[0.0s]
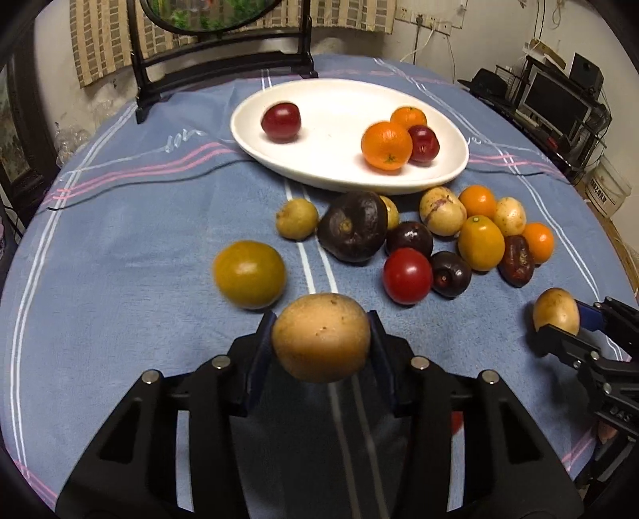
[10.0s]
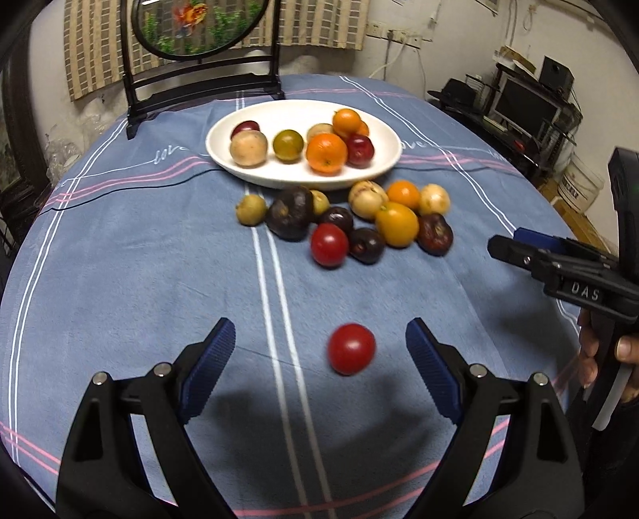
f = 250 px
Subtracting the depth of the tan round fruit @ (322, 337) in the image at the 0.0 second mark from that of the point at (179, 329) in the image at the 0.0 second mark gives 0.03 metres.
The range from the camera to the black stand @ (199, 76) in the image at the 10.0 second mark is 0.82 metres.
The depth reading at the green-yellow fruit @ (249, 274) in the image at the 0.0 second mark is 0.12 metres.
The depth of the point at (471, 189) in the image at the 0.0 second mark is 0.17 metres.
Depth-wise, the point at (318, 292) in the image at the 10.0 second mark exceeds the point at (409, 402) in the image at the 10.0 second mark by 0.05 metres.
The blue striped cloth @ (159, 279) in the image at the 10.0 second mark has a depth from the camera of 0.17 metres.
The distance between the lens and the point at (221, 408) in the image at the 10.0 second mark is 0.12 metres.
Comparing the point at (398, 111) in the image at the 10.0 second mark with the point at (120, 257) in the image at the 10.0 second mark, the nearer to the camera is the point at (120, 257) in the image at the 10.0 second mark.
